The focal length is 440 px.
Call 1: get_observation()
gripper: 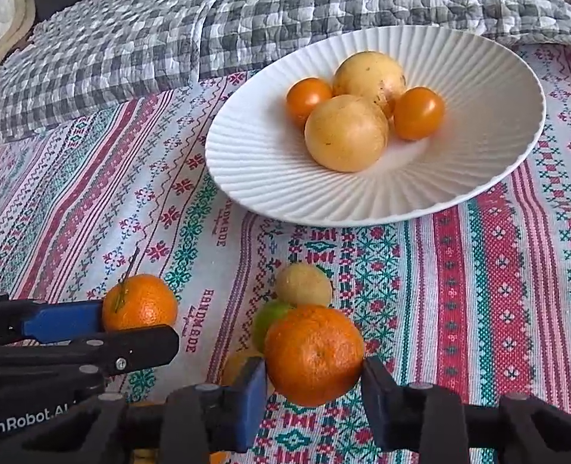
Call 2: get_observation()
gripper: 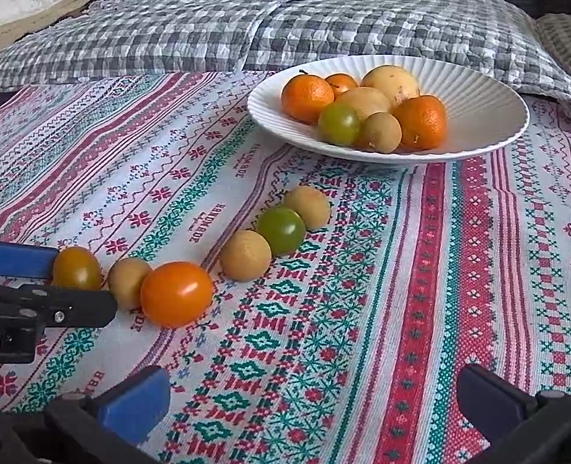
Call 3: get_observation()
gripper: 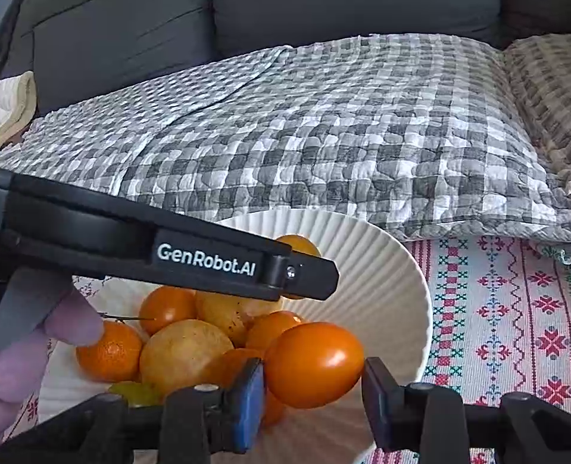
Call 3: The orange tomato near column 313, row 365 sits 13 centimeters from the camera.
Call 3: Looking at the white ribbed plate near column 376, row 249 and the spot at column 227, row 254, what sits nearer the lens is the spot at column 227, row 254.
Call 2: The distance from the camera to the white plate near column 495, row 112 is 31 centimeters.
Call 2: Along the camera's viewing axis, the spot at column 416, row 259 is 23 centimeters out.
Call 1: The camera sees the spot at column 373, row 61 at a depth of 28 centimeters.
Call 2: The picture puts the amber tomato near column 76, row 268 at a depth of 21 centimeters.
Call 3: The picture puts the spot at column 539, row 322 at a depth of 20 centimeters.
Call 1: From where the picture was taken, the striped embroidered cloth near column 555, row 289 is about 18 centimeters away.
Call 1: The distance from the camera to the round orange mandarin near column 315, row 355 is 13 centimeters.
